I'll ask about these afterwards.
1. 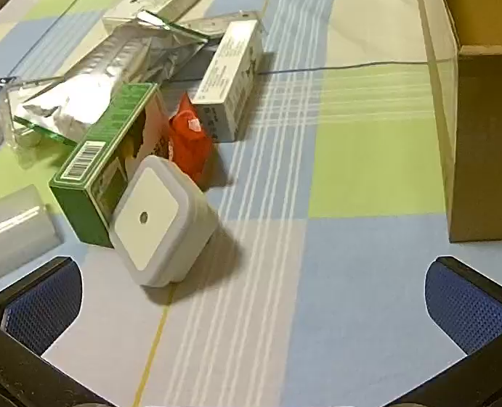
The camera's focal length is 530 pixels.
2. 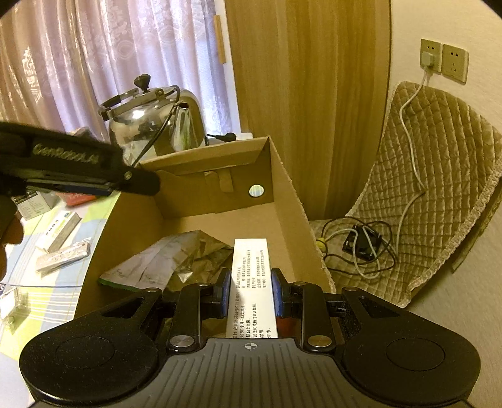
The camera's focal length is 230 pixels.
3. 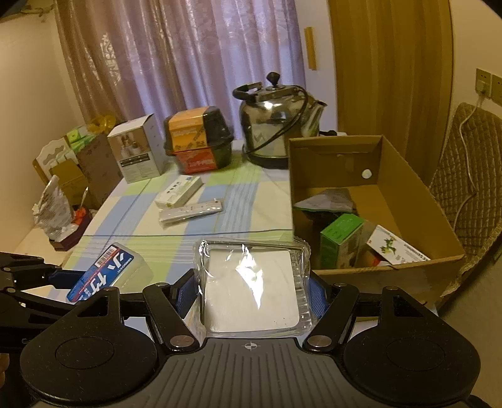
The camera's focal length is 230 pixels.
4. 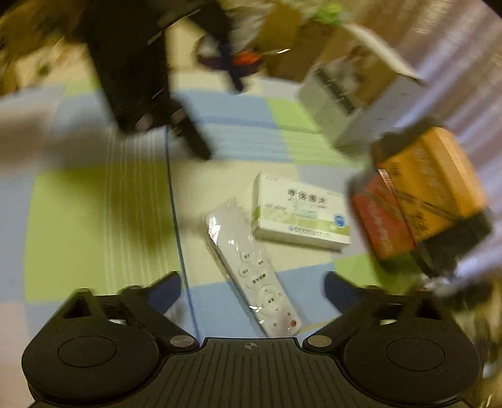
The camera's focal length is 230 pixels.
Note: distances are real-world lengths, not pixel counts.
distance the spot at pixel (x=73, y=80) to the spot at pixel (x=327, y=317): 40.4 cm
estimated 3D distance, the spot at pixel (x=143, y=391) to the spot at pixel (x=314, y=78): 41.7 cm
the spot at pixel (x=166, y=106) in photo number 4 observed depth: 11.6 cm
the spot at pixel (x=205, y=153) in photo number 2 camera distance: 33.2 cm
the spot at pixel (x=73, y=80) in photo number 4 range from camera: 19.6 cm
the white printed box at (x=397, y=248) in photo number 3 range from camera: 29.8 cm
